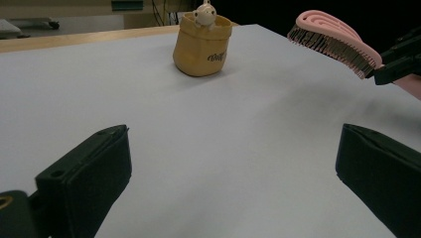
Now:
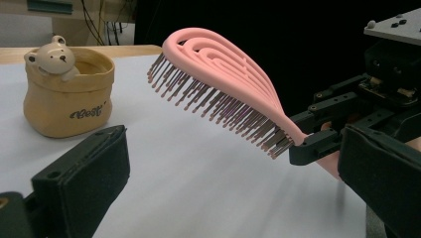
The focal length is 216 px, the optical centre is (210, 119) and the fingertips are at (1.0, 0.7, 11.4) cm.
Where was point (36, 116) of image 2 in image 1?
[185, 60]
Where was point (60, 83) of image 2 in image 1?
[206, 32]
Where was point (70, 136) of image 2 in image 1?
[204, 75]
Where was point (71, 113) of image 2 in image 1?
[208, 56]
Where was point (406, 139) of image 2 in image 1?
out of view
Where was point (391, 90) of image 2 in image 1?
out of view
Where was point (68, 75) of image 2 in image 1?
[211, 26]
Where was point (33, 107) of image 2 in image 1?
[184, 53]
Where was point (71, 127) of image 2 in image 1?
[206, 68]
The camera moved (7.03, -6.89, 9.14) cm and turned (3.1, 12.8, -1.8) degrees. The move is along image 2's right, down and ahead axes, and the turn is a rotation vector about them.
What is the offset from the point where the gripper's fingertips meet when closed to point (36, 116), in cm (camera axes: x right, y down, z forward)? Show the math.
Match in image 1: (185, 60)
Lens distortion: small
Without the rotation = (185, 60) rotated by (-3.1, -12.8, 1.8) degrees = (136, 68)
Disparity in x = 136 - 36 = 100 px
Pixels from centre = 136 - 210 = -74 px
Depth = (focal length · move right - pixels from centre · move ahead) / disparity = (216 · 7.03 - (-74) · 9.14) / 100 = (1518.48 - (-676.36)) / 100 = 2194.84 / 100 = 21.9 cm
Right of the camera ≈ -17.9 cm
Down from the camera ≈ -0.3 cm
From the fingertips = (right, down, depth) - fingertips = (-17.9, -0.3, 21.9) - (1.0, 0.7, 11.4) = (-18.9, -1.0, 10.5) cm
Between the fingers? no
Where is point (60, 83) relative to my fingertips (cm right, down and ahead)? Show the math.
Match in image 1: (206, 32)
Lens distortion: small
Without the rotation = (206, 32) rotated by (-3.1, -12.8, 1.8) degrees = (160, 42)
Disparity in x = 160 - 60 = 100 px
Pixels from centre = 160 - 210 = -50 px
Depth = (focal length · move right - pixels from centre · move ahead) / disparity = (216 · 7.03 - (-50) · 9.14) / 100 = (1518.48 - (-457)) / 100 = 1975.48 / 100 = 19.8 cm
Right of the camera ≈ -14.0 cm
Down from the camera ≈ -3.3 cm
From the fingertips = (right, down, depth) - fingertips = (-14.0, -3.3, 19.8) - (1.0, 0.7, 11.4) = (-15.0, -4.0, 8.4) cm
Between the fingers? no
